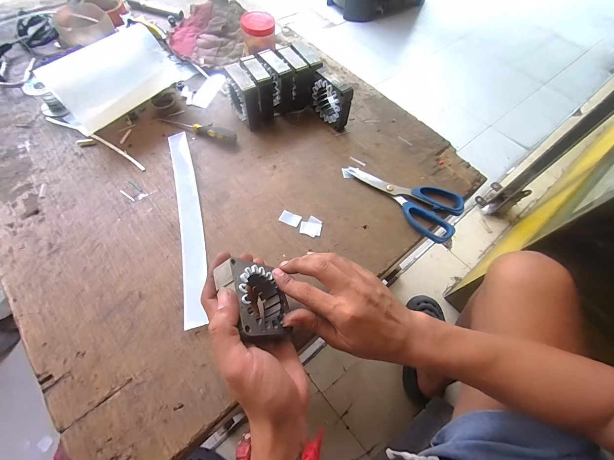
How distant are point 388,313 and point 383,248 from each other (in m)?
0.124

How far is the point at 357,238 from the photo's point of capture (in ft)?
1.273

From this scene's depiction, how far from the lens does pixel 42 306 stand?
325 millimetres

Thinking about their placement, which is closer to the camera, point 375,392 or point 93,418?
point 93,418

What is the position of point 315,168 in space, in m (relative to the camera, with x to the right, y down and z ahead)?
(0.013, -0.098, 0.443)

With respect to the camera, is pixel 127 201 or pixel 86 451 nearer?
pixel 86 451

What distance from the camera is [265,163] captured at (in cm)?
44.4

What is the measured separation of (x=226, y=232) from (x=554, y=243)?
559 millimetres

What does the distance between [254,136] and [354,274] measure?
30.8 centimetres

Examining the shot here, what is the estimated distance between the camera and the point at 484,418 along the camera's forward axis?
1.259ft

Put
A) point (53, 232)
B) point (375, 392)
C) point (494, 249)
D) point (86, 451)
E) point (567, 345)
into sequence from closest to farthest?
1. point (86, 451)
2. point (567, 345)
3. point (53, 232)
4. point (375, 392)
5. point (494, 249)

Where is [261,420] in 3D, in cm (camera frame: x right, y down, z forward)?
(-3.5, 14.9, 21.6)

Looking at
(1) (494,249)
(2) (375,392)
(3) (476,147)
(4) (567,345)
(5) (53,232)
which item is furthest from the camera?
(3) (476,147)

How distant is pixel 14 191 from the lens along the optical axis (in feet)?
1.290

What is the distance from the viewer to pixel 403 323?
285mm

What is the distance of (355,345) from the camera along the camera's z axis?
26.7cm

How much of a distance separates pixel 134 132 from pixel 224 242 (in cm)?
26.1

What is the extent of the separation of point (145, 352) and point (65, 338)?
0.091 m

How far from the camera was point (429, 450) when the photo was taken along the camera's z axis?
38.3cm

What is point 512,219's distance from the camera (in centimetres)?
101.7

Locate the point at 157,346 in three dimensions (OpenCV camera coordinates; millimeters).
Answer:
(-169, 132, 313)

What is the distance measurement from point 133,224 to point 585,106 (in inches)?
80.40

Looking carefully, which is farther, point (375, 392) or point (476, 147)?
point (476, 147)
